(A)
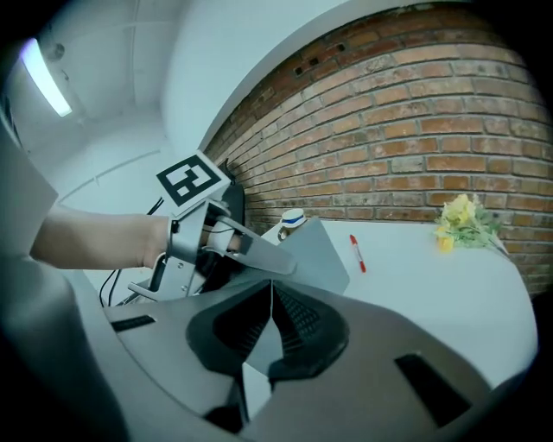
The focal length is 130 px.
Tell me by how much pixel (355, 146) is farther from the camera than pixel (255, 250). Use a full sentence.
In this image, pixel (355, 146) is behind pixel (255, 250) by roughly 26.4 cm.
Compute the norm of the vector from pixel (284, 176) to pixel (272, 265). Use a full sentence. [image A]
A straight line from pixel (284, 176) to pixel (272, 265) would be 61.9 cm long.
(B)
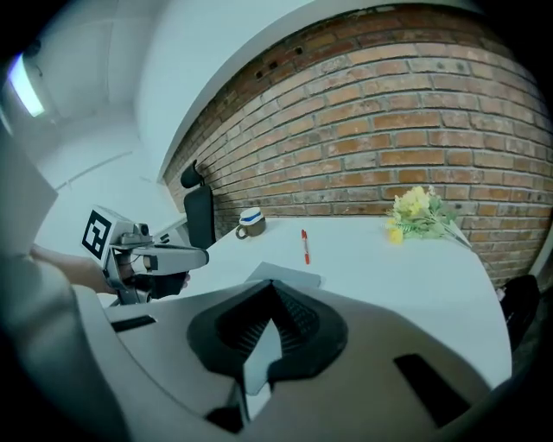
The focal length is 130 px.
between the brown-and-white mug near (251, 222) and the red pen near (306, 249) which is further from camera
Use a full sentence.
When the brown-and-white mug near (251, 222) and the red pen near (306, 249) are compared by camera distance, the farther is the brown-and-white mug.
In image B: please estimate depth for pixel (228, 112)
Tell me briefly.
Pixel (228, 112) is at a depth of 57.4 cm.
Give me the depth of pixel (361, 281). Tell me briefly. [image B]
The distance between the lens and pixel (361, 281) is 19.5 cm.
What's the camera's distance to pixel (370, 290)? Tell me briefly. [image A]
Measured from the camera, pixel (370, 290) is 19.2 cm away.
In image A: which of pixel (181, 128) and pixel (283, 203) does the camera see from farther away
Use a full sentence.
When pixel (181, 128) and pixel (283, 203) are compared by camera distance, the farther is pixel (181, 128).
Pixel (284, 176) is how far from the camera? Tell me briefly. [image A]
The camera is separated from pixel (284, 176) by 69.1 cm.
